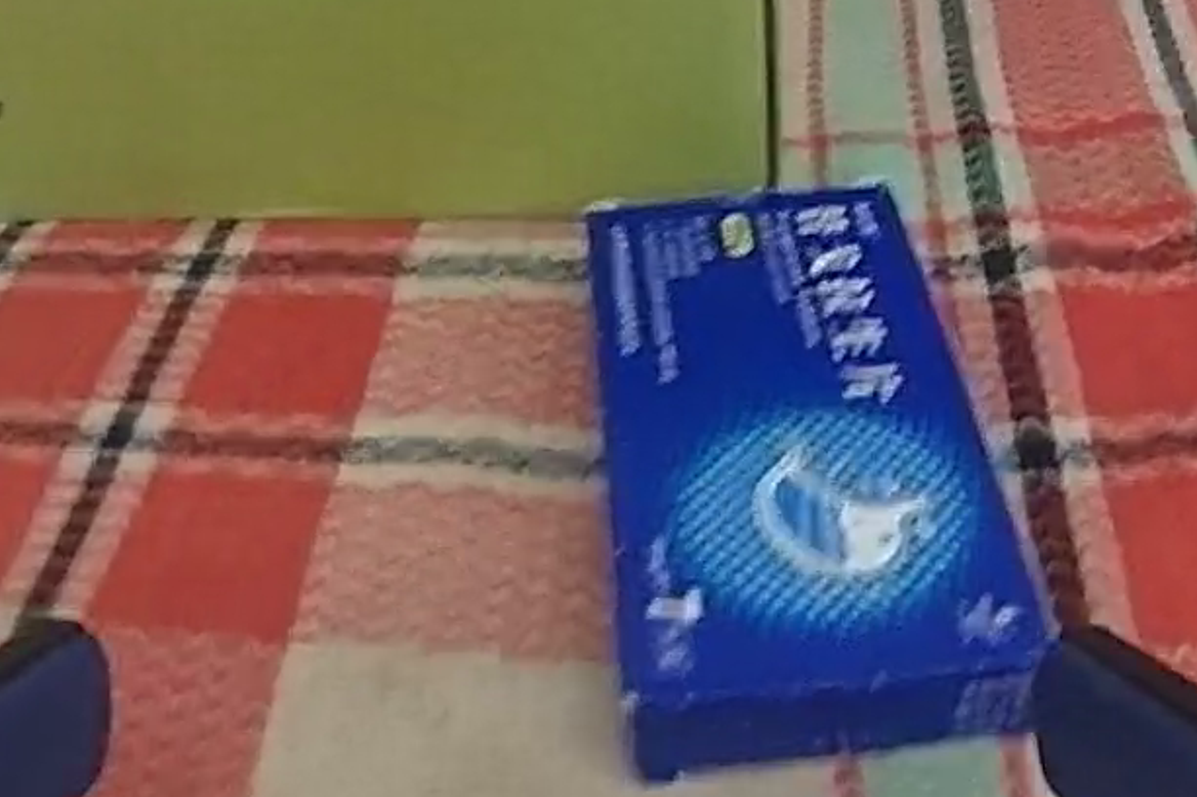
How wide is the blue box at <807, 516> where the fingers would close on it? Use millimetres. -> Around 53 mm, I'd say.
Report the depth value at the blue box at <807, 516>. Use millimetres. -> Its depth is about 192 mm.
